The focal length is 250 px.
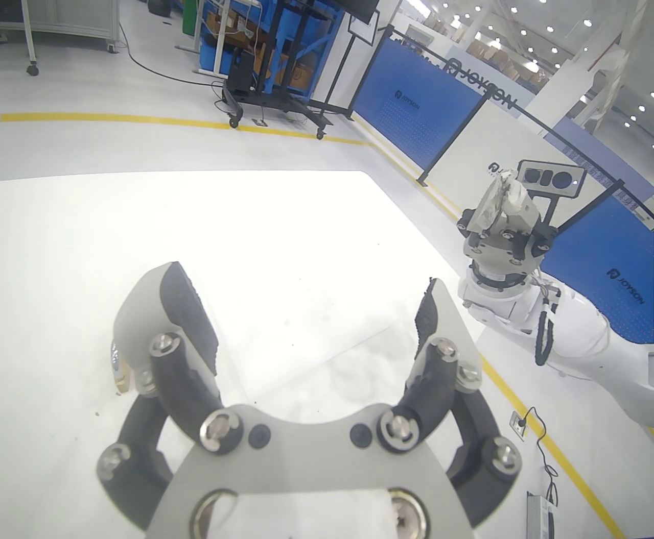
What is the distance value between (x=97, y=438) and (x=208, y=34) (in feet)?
11.728

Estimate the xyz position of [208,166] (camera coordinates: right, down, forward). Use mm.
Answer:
(-702, -667, 1556)

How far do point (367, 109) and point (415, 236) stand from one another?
321.3cm

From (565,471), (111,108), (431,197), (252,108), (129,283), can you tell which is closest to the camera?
(129,283)

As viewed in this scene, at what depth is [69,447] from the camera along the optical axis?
0.646 feet

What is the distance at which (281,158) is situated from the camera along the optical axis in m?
2.003

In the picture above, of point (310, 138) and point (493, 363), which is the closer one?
point (493, 363)

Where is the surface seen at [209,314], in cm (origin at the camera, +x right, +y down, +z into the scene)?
(-14.3, 5.9, 32.4)

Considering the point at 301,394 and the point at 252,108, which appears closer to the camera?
the point at 301,394

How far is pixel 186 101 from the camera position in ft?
6.415

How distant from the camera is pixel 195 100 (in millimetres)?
2036

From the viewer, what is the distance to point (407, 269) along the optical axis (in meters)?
0.596

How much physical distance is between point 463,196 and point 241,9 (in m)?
3.014

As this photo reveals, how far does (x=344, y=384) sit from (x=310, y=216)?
0.353 metres

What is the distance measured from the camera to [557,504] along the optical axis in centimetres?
101.7

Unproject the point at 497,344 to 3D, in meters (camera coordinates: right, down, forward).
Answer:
(1.264, 0.527, 1.663)

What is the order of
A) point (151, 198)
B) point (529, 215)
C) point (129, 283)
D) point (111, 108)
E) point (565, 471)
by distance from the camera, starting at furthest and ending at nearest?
point (111, 108), point (565, 471), point (151, 198), point (129, 283), point (529, 215)

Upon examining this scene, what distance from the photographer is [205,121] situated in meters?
1.882

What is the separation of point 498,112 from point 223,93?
2.604 meters

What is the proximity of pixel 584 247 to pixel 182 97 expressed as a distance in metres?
3.829

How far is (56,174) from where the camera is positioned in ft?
3.512

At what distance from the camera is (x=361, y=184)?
2.513 ft
